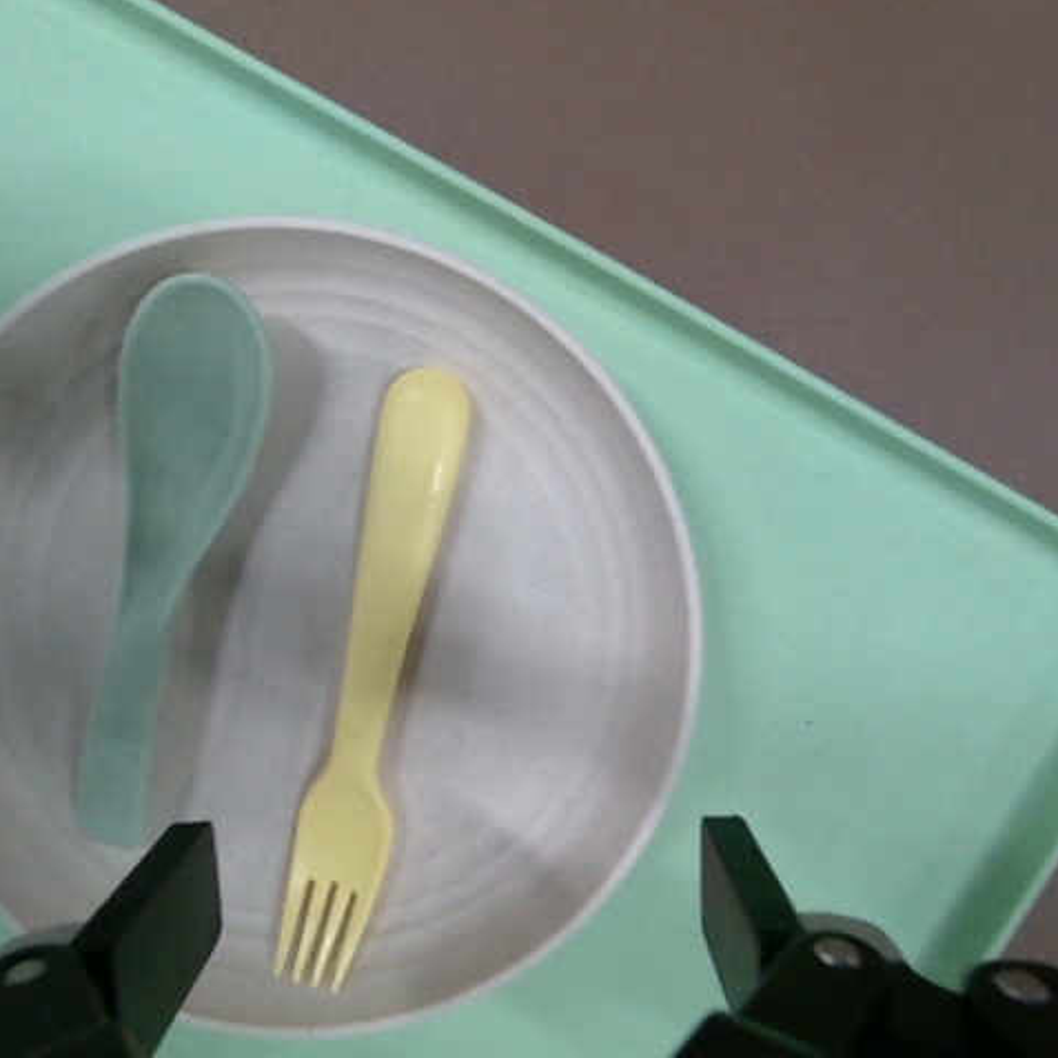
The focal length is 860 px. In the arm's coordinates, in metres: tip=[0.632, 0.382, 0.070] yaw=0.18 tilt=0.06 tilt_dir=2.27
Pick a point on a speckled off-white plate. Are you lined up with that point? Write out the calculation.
Speckled off-white plate: at (540, 730)
Going straight down, the gripper lands at: (482, 737)
Gap right in the image ≈ 0.016 m
Gap up in the image ≈ 0.002 m
Image right, in the arm's axes = (cos(yaw), sin(yaw)) = (cos(0.18), sin(0.18)) = (0.984, 0.179)
Image up, in the arm's axes = (-sin(yaw), cos(yaw)) = (-0.179, 0.984)
Move = gap right × image right + gap up × image up = 0.016 × (0.984, 0.179) + 0.002 × (-0.179, 0.984) = (0.015, 0.005) m
New position = tip + move = (0.632, 0.382) + (0.015, 0.005) = (0.647, 0.387) m
Distance to move = √(0.015² + 0.005²) = 0.016 m
Lined up (within 0.02 m)? 0.016 < 0.02, so yes
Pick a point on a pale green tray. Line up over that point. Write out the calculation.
Pale green tray: at (934, 659)
Going straight down, the gripper lands at: (482, 737)
Gap right in the image ≈ 0.120 m
Gap up in the image ≈ 0.020 m
Image right, in the arm's axes = (cos(yaw), sin(yaw)) = (cos(0.18), sin(0.18)) = (0.984, 0.179)
Image up, in the arm's axes = (-sin(yaw), cos(yaw)) = (-0.179, 0.984)
Move = gap right × image right + gap up × image up = 0.120 × (0.984, 0.179) + 0.020 × (-0.179, 0.984) = (0.114, 0.041) m
New position = tip + move = (0.632, 0.382) + (0.114, 0.041) = (0.746, 0.423) m
Distance to move = √(0.114² + 0.041²) = 0.121 m
Lined up to begin with (within 0.02 m)? 0.121 ≥ 0.02, so no
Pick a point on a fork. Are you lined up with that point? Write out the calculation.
Fork: at (347, 823)
Going straight down, the gripper lands at: (482, 737)
Gap right in the image ≈ -0.035 m
Gap up in the image ≈ -0.021 m
Image right, in the arm's axes = (cos(yaw), sin(yaw)) = (cos(0.18), sin(0.18)) = (0.984, 0.179)
Image up, in the arm's axes = (-sin(yaw), cos(yaw)) = (-0.179, 0.984)
Move = gap right × image right + gap up × image up = -0.035 × (0.984, 0.179) + (-0.021) × (-0.179, 0.984) = (-0.031, -0.027) m
New position = tip + move = (0.632, 0.382) + (-0.031, -0.027) = (0.601, 0.355) m
Distance to move = √((-0.031)² + (-0.027)²) = 0.041 m
Lined up (within 0.02 m)? 0.041 ≥ 0.02, so no
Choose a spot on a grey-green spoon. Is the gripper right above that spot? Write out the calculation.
Grey-green spoon: at (194, 364)
Going straight down, the gripper lands at: (482, 737)
Gap right in the image ≈ -0.066 m
Gap up in the image ≈ 0.097 m
Image right, in the arm's axes = (cos(yaw), sin(yaw)) = (cos(0.18), sin(0.18)) = (0.984, 0.179)
Image up, in the arm's axes = (-sin(yaw), cos(yaw)) = (-0.179, 0.984)
Move = gap right × image right + gap up × image up = -0.066 × (0.984, 0.179) + 0.097 × (-0.179, 0.984) = (-0.082, 0.084) m
New position = tip + move = (0.632, 0.382) + (-0.082, 0.084) = (0.550, 0.466) m
Distance to move = √((-0.082)² + 0.084²) = 0.117 m
Lined up (within 0.02 m)? 0.117 ≥ 0.02, so no
